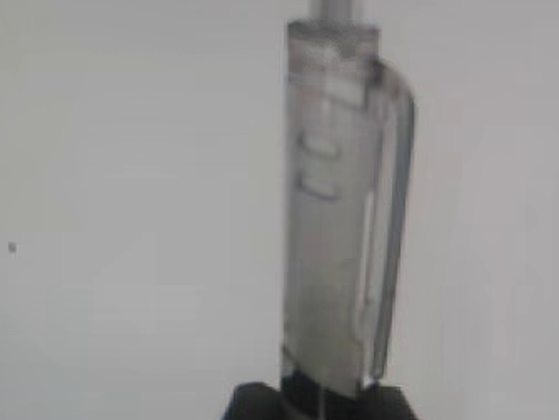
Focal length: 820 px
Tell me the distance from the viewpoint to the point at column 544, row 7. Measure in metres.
0.249 m

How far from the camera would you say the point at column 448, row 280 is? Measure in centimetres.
23.3 cm

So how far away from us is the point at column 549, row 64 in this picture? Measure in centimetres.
24.6 cm

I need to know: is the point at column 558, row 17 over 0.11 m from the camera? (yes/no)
Yes

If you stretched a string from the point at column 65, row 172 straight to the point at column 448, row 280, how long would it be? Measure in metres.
0.114 m

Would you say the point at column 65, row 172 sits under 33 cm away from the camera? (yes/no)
Yes

